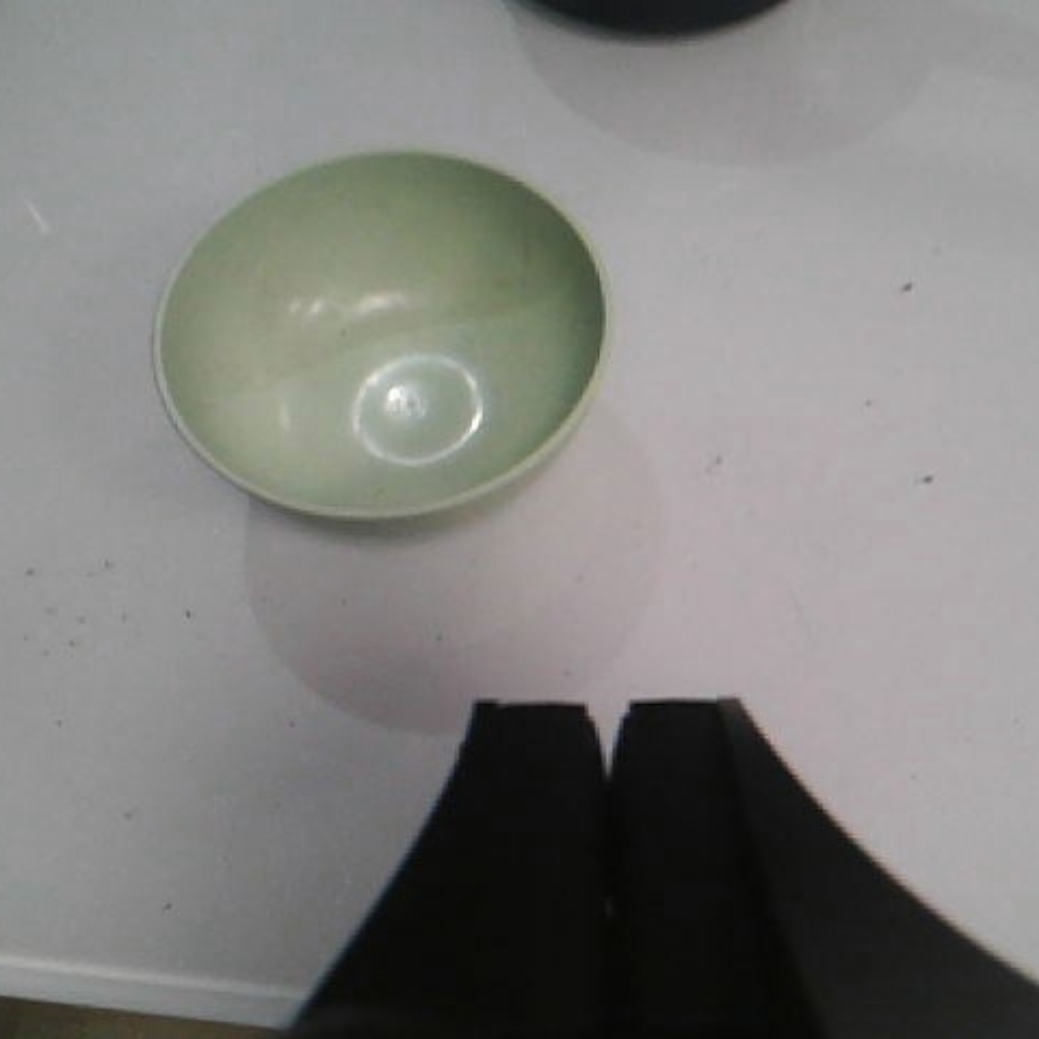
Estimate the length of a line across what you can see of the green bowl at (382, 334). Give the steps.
Real size ≈ 13.4 cm
Edge pixels: (156, 336), (602, 336)
Apparent size = 602 − 156 = 446 px
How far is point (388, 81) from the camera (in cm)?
43.8
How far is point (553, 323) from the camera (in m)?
0.360
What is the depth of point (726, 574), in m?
0.342
